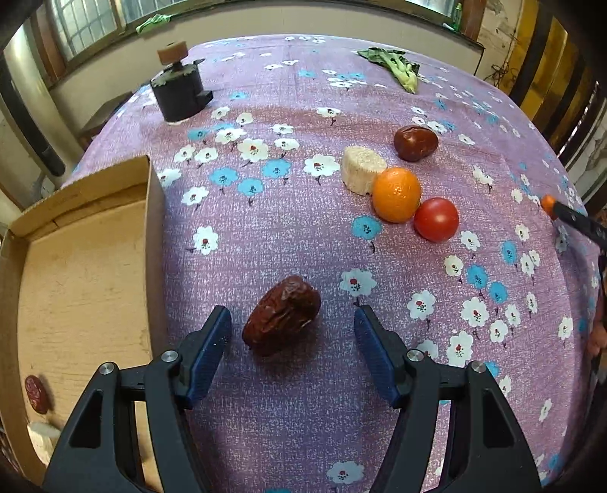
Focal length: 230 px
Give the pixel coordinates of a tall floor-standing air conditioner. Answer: not in view
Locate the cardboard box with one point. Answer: (153, 228)
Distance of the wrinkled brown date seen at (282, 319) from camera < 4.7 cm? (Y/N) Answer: N
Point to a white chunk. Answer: (362, 170)
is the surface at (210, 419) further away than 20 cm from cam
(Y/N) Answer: N
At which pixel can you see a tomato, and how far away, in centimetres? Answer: (436, 218), 12.7 cm
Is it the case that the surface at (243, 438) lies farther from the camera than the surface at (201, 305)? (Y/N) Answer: N
